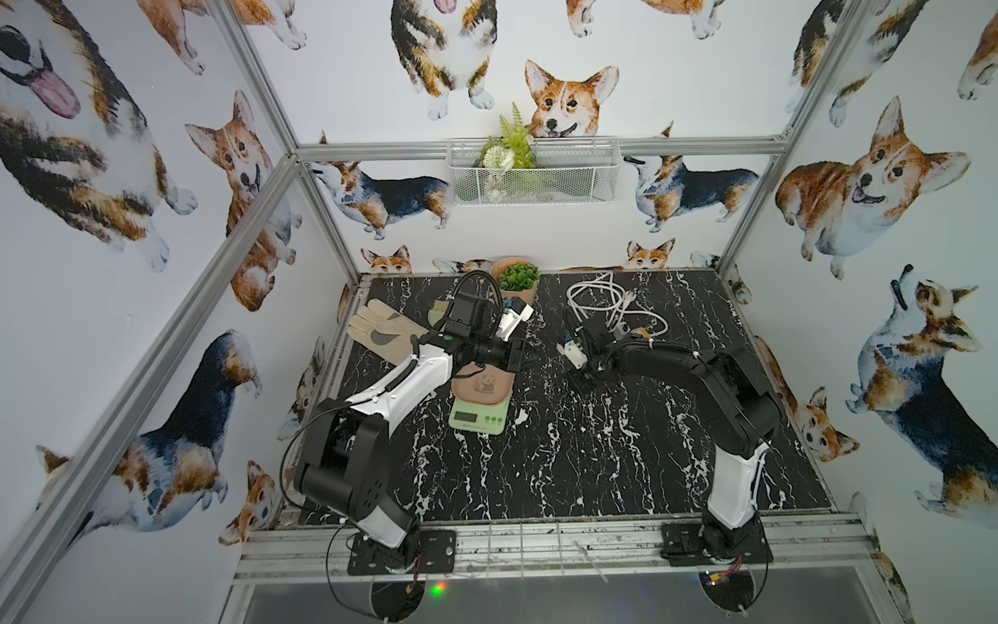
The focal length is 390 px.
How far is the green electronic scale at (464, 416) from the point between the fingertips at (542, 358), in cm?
25.5
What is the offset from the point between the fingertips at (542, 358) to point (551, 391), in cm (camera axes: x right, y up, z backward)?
2.9, -10.4, -15.3
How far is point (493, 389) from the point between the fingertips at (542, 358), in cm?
19.2
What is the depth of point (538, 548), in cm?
76.9
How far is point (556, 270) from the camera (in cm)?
127.7
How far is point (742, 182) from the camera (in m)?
1.046
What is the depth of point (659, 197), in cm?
108.4
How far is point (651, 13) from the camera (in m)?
0.763
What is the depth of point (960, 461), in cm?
60.8
